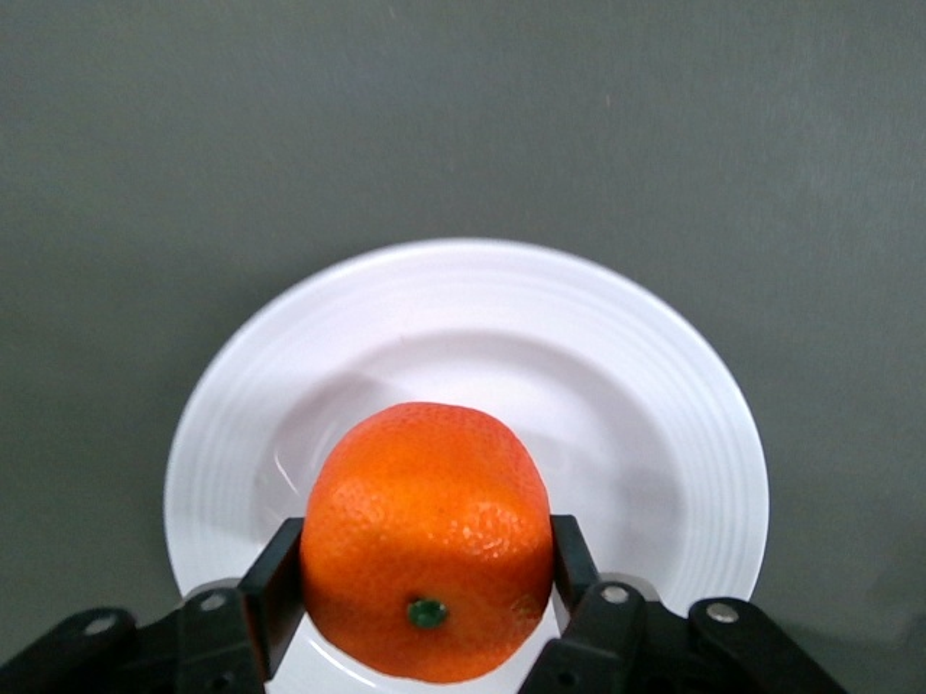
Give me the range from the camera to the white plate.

Looks like 20.6 cm.

